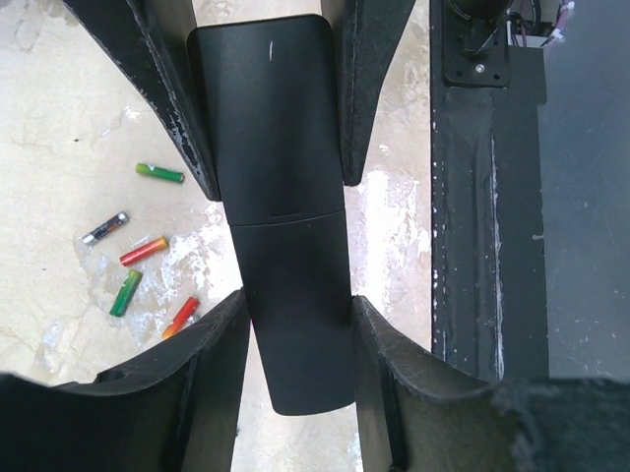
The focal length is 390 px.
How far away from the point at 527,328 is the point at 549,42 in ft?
1.024

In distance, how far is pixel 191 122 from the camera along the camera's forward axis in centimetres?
10.0

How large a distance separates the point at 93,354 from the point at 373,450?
328 mm

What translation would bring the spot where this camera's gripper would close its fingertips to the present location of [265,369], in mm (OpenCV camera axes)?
(-14, 27, 3)

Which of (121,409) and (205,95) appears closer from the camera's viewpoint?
(121,409)

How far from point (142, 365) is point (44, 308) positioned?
1.100 ft

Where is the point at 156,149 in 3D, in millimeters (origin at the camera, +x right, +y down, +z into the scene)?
(-160, -87, 371)

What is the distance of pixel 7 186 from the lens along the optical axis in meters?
0.354

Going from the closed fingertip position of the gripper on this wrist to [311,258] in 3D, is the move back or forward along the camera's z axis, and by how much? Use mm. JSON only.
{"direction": "back", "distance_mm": 19}

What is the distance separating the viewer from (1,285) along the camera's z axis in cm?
33.9

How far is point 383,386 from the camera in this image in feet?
0.254

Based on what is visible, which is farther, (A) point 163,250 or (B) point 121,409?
(A) point 163,250

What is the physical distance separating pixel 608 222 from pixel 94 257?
504 millimetres

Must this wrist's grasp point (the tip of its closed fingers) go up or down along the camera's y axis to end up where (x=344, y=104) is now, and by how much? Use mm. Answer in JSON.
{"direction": "up", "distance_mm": 61}

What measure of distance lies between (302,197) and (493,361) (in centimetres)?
31.6

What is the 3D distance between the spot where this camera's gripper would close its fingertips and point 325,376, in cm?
3.3

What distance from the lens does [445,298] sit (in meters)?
0.365

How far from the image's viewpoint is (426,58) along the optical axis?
1.350 feet

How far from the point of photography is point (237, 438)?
0.333 metres

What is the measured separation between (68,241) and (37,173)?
7.3cm

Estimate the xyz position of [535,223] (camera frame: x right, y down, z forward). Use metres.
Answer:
(0.214, -0.015, 0.380)

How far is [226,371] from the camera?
11.0 centimetres

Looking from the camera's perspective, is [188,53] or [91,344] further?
[91,344]

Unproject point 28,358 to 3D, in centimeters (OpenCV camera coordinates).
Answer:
(-25.5, 10.4, 33.0)

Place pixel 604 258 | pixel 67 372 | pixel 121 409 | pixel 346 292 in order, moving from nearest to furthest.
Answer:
pixel 121 409, pixel 346 292, pixel 67 372, pixel 604 258

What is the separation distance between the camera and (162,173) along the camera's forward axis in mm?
359

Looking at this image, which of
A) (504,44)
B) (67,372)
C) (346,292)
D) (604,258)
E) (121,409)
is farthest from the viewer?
(504,44)
